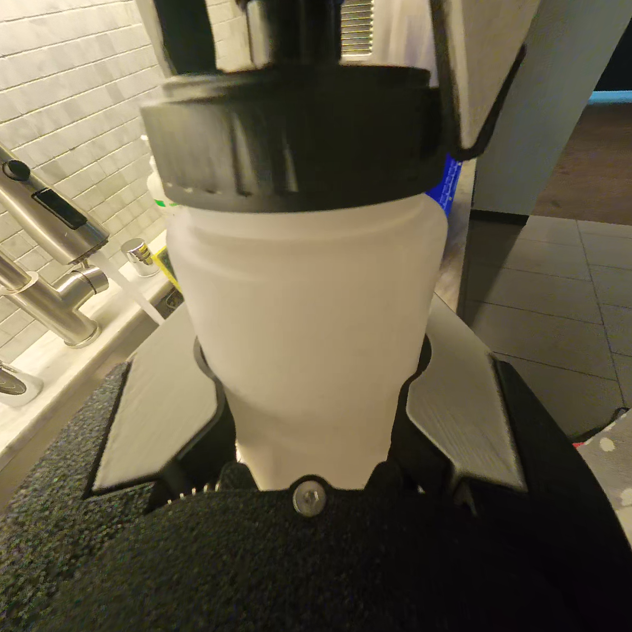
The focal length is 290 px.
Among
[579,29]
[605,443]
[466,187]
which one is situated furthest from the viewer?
[579,29]

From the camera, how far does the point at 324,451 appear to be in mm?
85

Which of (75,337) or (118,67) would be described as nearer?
(75,337)

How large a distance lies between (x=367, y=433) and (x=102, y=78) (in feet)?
2.236

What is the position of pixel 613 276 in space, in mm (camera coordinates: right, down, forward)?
(1581, -210, 1508)

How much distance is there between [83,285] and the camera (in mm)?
443

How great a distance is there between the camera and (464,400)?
0.075 metres

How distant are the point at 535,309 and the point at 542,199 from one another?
3.654 feet

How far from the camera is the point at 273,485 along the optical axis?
101 millimetres

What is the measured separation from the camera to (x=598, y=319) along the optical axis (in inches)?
53.47

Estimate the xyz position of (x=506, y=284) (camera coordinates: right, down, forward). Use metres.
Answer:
(1.038, -0.174, 1.553)

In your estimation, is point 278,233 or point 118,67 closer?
point 278,233

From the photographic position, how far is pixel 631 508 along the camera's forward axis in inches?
6.42

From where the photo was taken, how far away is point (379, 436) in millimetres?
88

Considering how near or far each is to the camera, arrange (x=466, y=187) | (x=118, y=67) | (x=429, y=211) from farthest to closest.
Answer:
(x=466, y=187), (x=118, y=67), (x=429, y=211)

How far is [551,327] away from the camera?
135.7cm

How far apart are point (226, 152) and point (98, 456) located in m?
0.067

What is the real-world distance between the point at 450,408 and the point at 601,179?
3.090 metres

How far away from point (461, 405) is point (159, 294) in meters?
0.562

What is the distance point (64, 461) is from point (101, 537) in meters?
0.021

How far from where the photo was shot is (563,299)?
145.3 cm

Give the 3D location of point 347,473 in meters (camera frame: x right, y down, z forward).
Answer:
(0.010, 0.052, 0.095)
